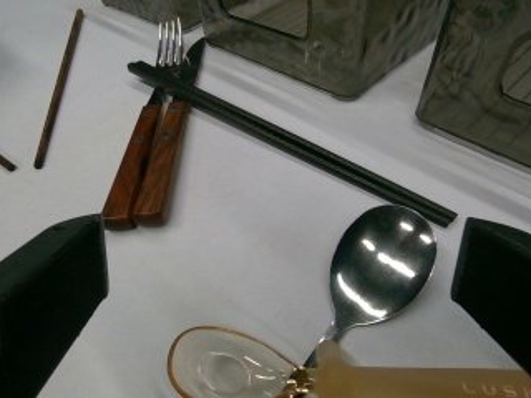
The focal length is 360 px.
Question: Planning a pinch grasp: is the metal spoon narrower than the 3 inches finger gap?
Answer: Yes

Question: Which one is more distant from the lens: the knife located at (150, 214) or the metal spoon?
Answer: The knife

